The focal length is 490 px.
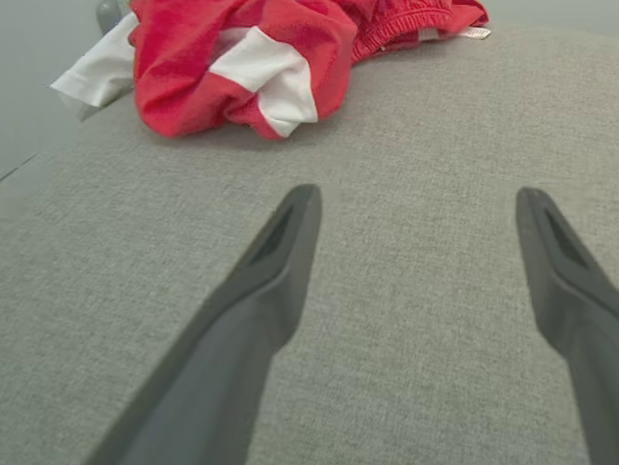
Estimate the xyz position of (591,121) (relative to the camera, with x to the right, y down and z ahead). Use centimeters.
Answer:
(18.7, -7.3, 29.1)

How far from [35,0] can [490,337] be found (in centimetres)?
80.4

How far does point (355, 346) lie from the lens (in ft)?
0.687

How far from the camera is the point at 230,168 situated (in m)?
0.291

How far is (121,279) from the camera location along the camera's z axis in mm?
246

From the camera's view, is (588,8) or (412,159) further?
(588,8)

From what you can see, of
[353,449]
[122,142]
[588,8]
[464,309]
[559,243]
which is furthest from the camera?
[588,8]

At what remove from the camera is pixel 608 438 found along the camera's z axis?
0.061 m

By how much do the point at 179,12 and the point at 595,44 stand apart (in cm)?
35.6

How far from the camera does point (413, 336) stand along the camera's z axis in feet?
0.682

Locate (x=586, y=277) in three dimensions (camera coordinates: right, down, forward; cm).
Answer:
(4.5, 0.8, 7.4)

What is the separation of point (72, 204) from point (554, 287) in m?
0.270

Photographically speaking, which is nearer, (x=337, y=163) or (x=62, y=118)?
(x=337, y=163)

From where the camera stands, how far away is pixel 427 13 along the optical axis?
0.350 m

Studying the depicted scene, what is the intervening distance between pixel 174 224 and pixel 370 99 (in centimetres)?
15.3

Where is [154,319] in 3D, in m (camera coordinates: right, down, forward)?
(-0.065, 0.037, 0.230)

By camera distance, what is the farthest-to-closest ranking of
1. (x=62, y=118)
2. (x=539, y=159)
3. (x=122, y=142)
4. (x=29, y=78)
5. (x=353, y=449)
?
1. (x=62, y=118)
2. (x=29, y=78)
3. (x=122, y=142)
4. (x=539, y=159)
5. (x=353, y=449)

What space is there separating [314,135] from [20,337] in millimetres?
177

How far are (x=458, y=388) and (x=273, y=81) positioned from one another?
0.191m

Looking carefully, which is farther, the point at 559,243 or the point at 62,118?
the point at 62,118

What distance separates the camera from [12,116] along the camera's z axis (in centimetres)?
77.0

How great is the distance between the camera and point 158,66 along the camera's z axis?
1.029 feet

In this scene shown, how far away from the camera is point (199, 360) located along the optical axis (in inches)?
2.84
